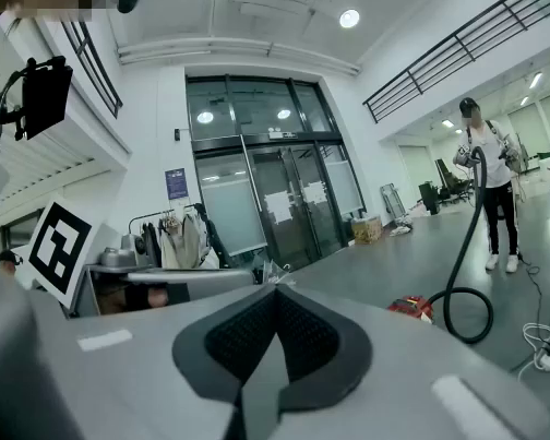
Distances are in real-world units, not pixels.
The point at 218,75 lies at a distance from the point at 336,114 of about 322 cm.
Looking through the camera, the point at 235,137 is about 291 cm away.
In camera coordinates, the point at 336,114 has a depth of 379 cm.
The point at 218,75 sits 301 cm from the camera.
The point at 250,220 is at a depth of 303 cm.
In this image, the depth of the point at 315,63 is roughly 346 cm.
